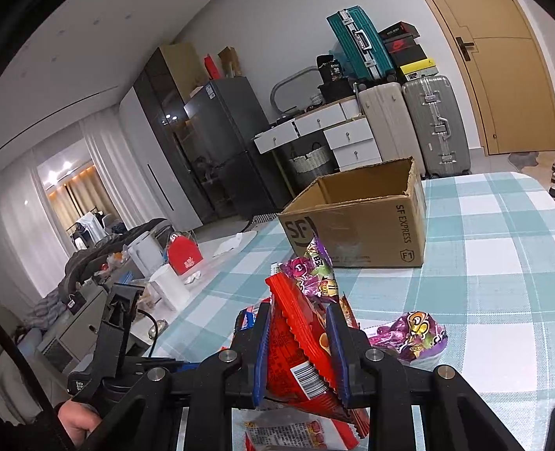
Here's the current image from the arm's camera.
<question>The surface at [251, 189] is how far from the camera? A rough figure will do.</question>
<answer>The depth is 266 cm.</answer>
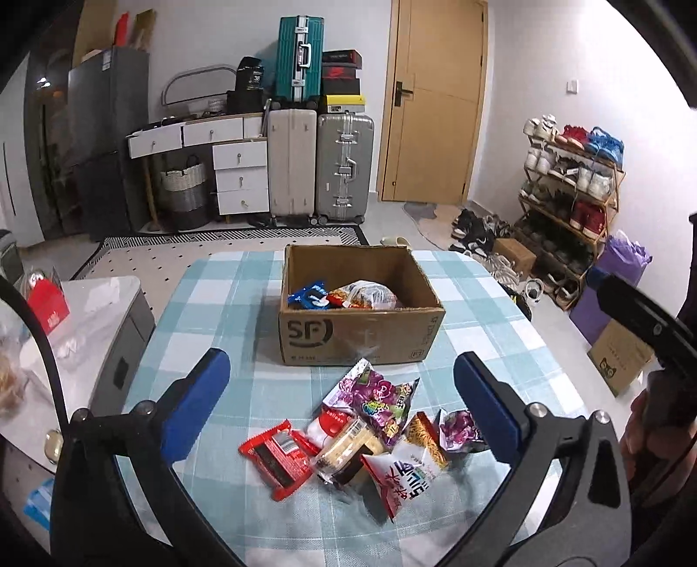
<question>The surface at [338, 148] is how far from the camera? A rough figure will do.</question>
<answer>The depth is 179 cm.</answer>
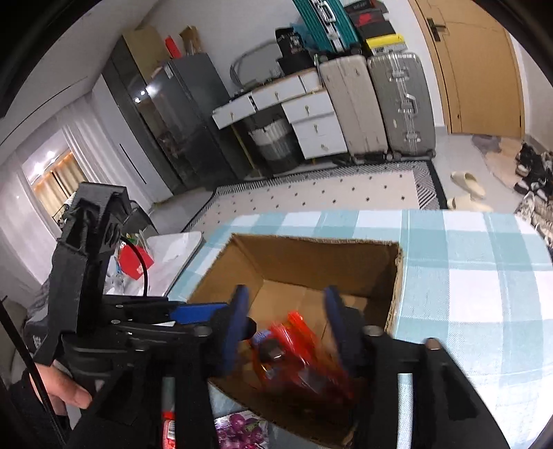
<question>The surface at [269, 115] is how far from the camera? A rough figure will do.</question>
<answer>The depth is 174 cm.</answer>
